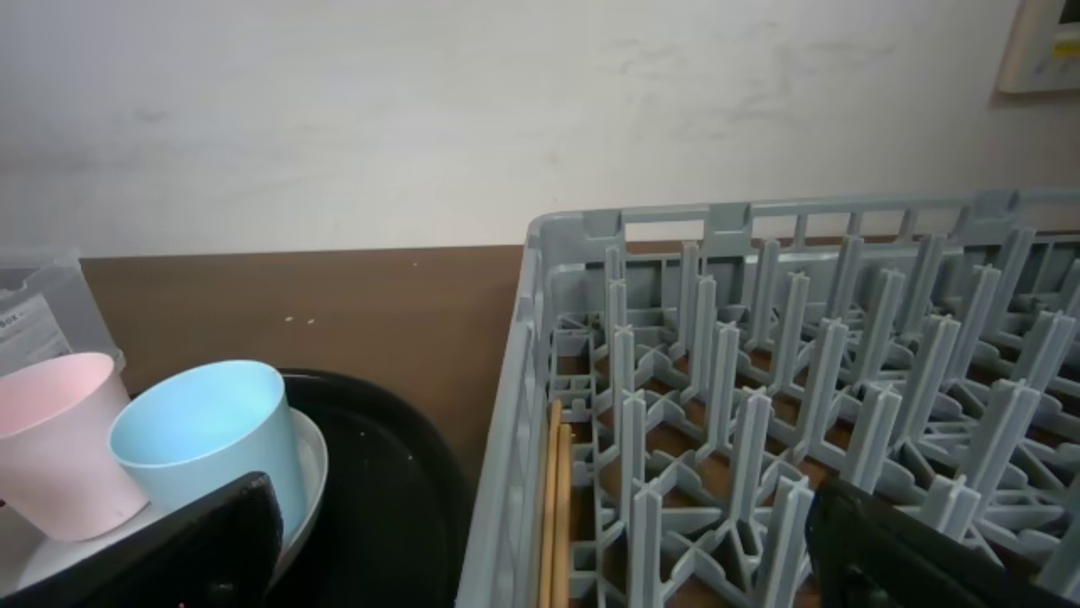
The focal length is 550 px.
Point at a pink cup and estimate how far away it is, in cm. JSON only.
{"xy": [70, 488], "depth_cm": 27.4}
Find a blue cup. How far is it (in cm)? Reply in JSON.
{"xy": [205, 431], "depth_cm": 28.5}
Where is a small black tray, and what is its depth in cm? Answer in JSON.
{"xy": [383, 549], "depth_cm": 28.7}
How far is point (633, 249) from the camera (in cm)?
59.5
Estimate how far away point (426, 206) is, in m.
0.630
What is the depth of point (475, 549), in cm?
17.0
